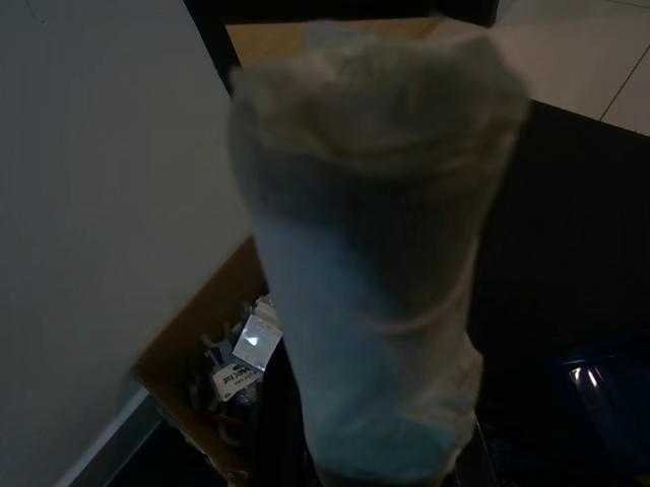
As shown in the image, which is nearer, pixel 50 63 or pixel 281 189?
pixel 281 189

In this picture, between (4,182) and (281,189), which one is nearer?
(281,189)

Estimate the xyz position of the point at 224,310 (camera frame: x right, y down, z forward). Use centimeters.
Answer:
(-20.0, 13.7, 80.4)

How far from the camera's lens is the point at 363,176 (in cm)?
9.1

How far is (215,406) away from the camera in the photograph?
70.7 centimetres

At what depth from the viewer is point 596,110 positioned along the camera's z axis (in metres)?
1.02

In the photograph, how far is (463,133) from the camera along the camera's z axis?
0.300 ft

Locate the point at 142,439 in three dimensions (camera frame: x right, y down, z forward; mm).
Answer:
(-370, 400, 820)

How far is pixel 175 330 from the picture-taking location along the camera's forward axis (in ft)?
2.38

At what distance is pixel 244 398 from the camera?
0.70 meters

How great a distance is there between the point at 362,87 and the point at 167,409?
0.68m

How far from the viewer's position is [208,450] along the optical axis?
2.015 feet

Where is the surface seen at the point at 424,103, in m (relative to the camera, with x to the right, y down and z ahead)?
(0.021, -0.030, 0.090)

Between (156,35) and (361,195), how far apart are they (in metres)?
0.51

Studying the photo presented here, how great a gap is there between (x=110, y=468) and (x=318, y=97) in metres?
0.94

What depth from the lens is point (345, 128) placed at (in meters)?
0.09

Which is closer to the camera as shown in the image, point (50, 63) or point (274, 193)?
point (274, 193)

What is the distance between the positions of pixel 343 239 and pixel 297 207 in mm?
14

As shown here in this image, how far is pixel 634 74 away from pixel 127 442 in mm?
1462

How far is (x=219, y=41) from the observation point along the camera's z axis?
1.814 feet

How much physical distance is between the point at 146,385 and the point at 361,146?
0.70 metres
